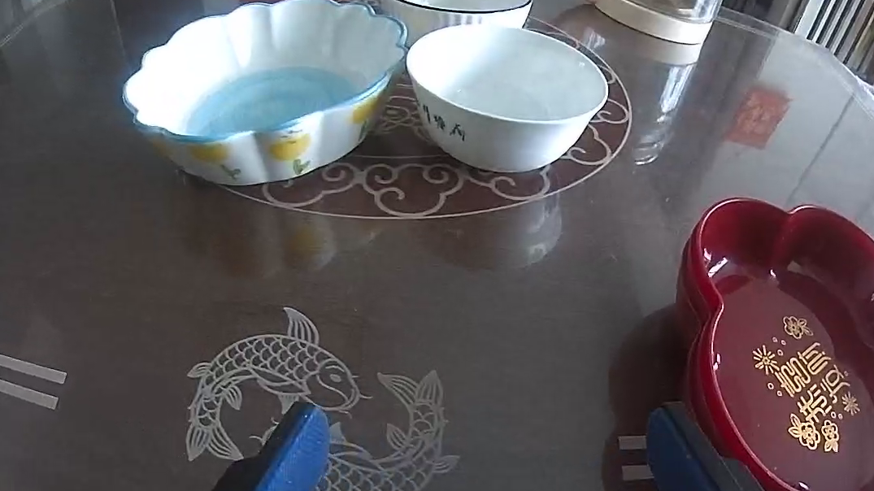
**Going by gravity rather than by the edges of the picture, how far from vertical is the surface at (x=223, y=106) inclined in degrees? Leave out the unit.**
86

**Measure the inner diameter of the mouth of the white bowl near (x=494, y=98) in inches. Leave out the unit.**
4.1

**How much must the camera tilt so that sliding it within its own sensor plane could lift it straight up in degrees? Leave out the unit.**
49

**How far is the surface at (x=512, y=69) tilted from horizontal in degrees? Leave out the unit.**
49

